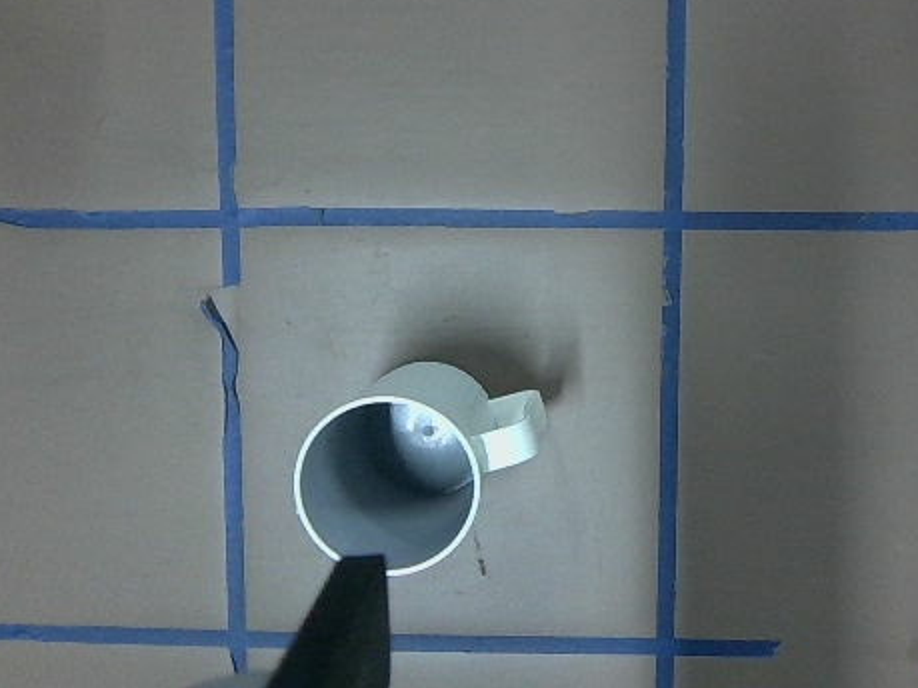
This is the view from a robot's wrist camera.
Q1. If the hand keeps moving straight where it points, how far until the fingertips are level with the cup at pixel (389, 471)? Answer in m. Just the number.
A1. 0.338

Q2. The gripper must shift which way to line up with the cup at pixel (389, 471), left or right?
A2. left

